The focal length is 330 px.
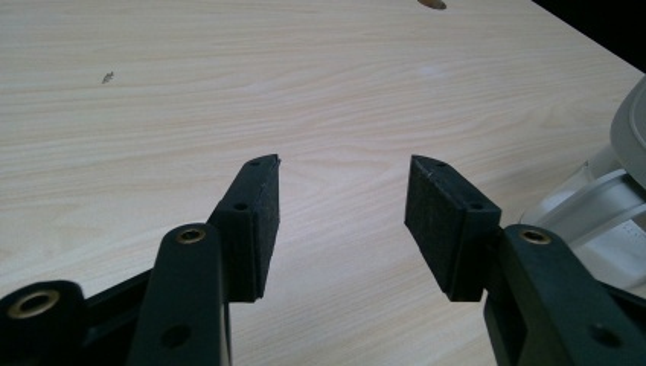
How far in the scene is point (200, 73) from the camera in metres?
0.292

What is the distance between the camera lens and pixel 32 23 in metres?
0.290

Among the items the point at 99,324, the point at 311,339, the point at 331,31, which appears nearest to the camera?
the point at 99,324

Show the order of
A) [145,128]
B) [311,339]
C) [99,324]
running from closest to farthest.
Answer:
[99,324] < [311,339] < [145,128]

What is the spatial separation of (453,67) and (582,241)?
0.882 feet

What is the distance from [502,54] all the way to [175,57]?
1.315 ft

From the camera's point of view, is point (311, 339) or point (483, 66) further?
point (483, 66)

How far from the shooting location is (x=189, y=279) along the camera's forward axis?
2.37 inches

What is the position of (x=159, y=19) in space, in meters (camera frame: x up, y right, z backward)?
(0.166, -0.166, -0.333)

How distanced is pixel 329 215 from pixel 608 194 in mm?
151

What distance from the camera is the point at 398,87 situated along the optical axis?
1.107 feet

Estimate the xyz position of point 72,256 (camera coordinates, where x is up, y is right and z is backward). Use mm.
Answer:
(-39, -134, -176)

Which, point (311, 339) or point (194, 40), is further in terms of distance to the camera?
point (194, 40)

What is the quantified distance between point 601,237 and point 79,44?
404 mm

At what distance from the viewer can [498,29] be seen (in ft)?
1.599

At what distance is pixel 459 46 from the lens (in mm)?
426

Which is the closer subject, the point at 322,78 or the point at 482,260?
the point at 482,260

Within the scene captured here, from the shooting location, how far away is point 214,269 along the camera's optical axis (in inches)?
2.48

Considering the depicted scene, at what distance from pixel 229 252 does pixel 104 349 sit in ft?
0.098

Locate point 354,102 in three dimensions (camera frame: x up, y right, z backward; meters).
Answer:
(0.075, 0.029, -0.308)

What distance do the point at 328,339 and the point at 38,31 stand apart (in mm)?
347

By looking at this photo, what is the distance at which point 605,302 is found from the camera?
55 mm

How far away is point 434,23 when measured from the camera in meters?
0.456
